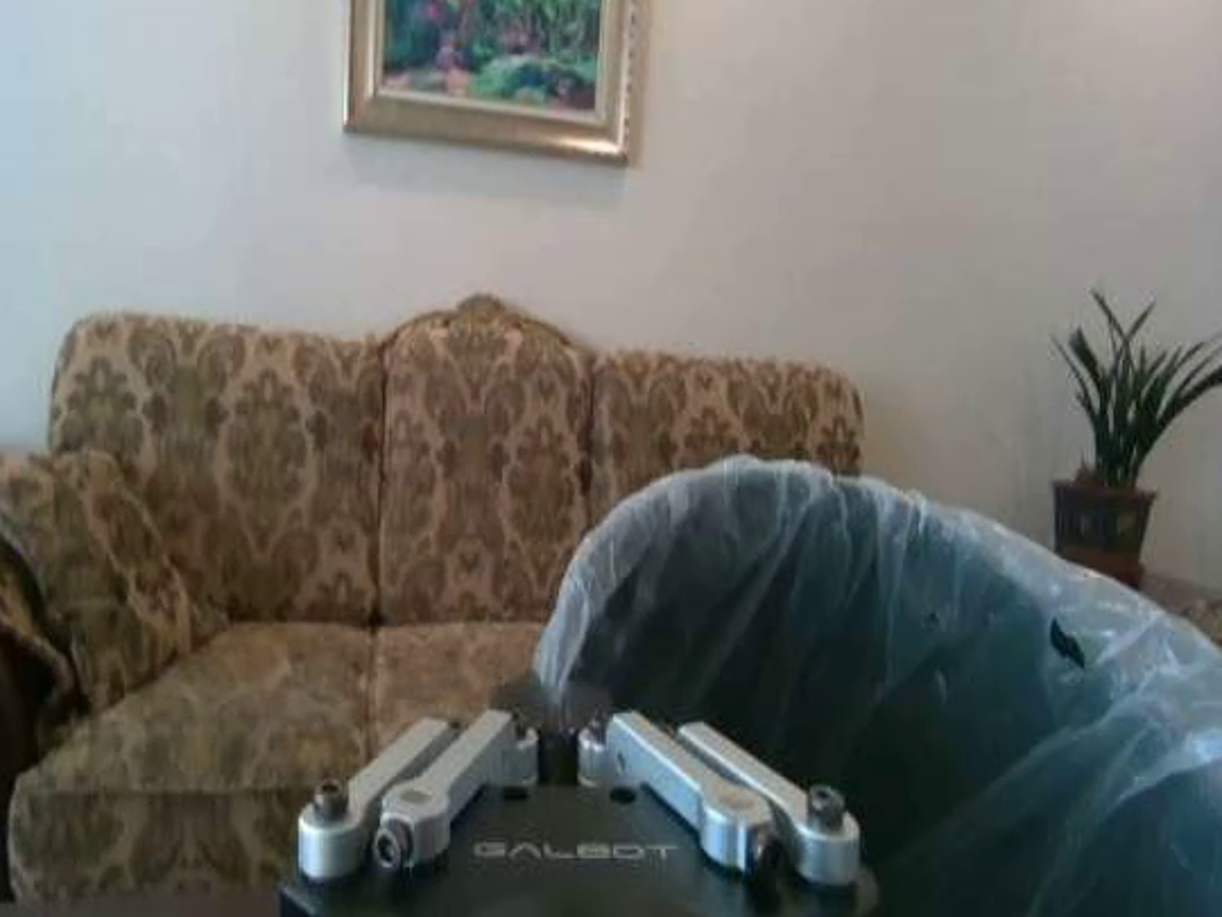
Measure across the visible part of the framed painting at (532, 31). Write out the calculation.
True size ≈ 78.5 cm
Opposite edges: (352, 26), (635, 35)
Size in pixels = √((635 - 352)² + (35 - 26)²) = 283 px
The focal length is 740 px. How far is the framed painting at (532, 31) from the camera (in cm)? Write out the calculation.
Distance = focal length × true size / size in pixels = 740 × 78.5 / 283 = 205.3 cm
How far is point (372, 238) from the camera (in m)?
2.031
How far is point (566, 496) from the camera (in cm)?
184.7
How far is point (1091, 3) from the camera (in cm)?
235.1
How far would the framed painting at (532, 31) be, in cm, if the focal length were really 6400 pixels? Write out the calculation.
Distance = focal length × true size / size in pixels = 6400 × 78.5 / 283 = 1775.3 cm
